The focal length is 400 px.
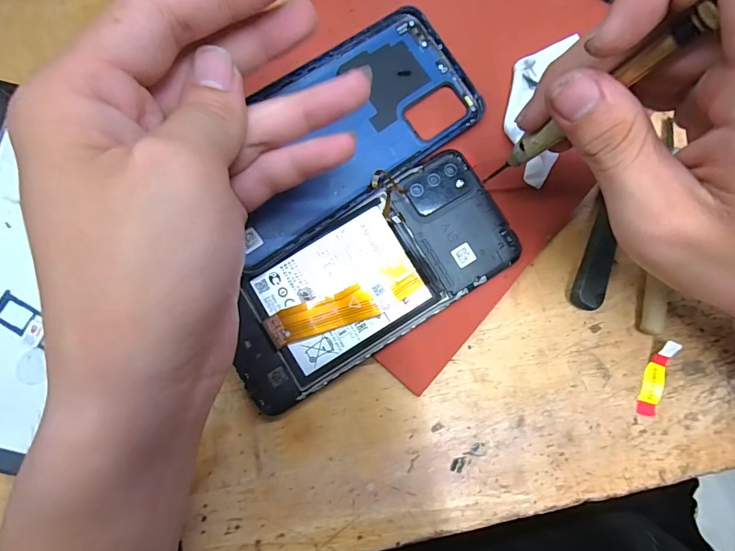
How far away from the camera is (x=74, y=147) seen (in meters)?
0.105

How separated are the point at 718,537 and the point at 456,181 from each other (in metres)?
1.296

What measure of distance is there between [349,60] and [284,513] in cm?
23.9

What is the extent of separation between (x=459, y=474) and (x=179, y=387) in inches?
6.11

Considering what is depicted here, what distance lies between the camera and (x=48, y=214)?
0.333 ft

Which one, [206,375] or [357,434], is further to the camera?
[357,434]

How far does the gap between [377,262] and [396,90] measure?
0.320ft

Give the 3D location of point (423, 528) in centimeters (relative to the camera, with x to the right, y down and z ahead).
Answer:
(2.9, 13.0, 20.7)

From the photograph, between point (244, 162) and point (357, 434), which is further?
point (357, 434)

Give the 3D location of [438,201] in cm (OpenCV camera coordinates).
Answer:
(3.8, -3.9, 21.3)

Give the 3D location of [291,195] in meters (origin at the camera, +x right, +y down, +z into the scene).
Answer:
(-0.039, -0.042, 0.209)

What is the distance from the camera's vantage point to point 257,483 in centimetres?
20.5

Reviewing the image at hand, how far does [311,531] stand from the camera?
204mm

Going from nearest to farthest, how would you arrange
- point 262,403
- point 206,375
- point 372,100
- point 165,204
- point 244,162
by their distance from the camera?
point 165,204, point 206,375, point 244,162, point 262,403, point 372,100

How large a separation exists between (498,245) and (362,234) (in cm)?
7.2

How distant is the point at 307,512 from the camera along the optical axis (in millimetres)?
204

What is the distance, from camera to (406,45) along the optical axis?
0.742 ft

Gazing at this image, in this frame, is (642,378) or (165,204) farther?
(642,378)

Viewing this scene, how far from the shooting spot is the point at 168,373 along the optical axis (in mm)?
110

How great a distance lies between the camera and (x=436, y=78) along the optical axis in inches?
8.94

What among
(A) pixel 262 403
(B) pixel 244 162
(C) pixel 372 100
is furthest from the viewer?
(C) pixel 372 100

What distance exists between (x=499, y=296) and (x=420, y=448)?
0.091 m

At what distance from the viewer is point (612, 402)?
220 mm
